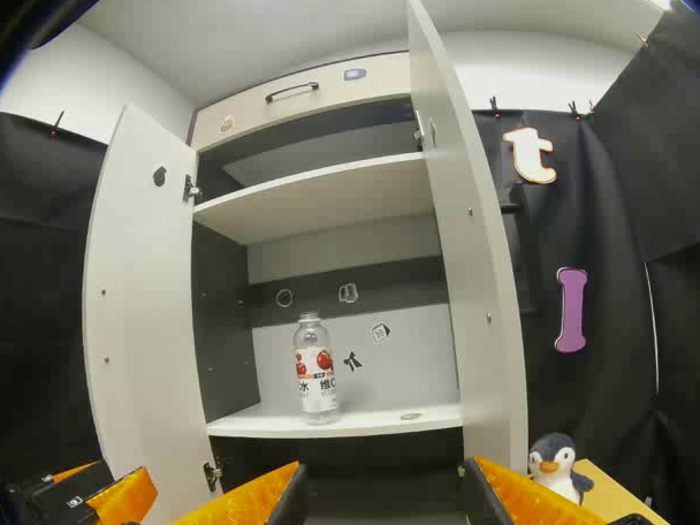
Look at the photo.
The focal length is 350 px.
Measured from the camera, point [305, 93] is 65.0 cm away.
From where the picture was taken, point [213, 109] is about 72.3 cm away.
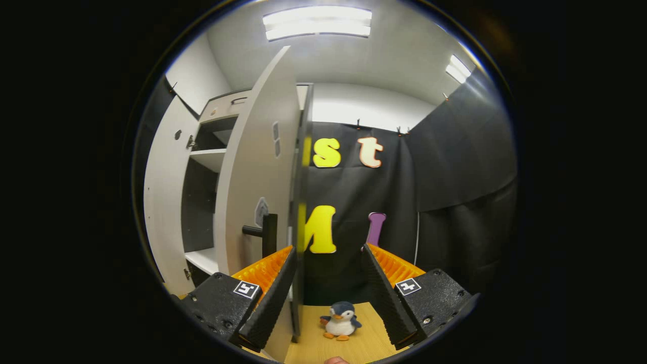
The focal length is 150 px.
Measured from the camera, point [407, 115] is 115.6 cm away.
From where the picture was taken, point [357, 114] is about 107.6 cm away.
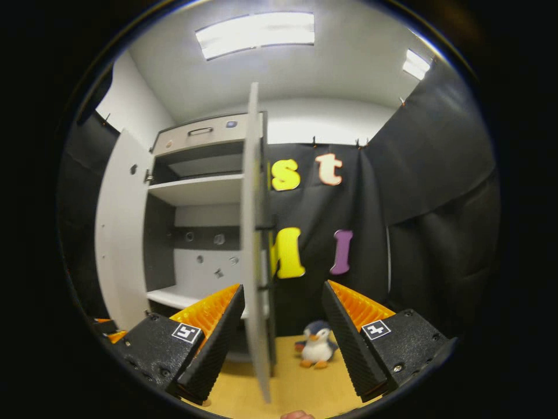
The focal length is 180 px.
Measured from the camera, point [375, 306] is 8.6 cm away.
From where the picture was taken, point [282, 178] is about 106.6 cm away.
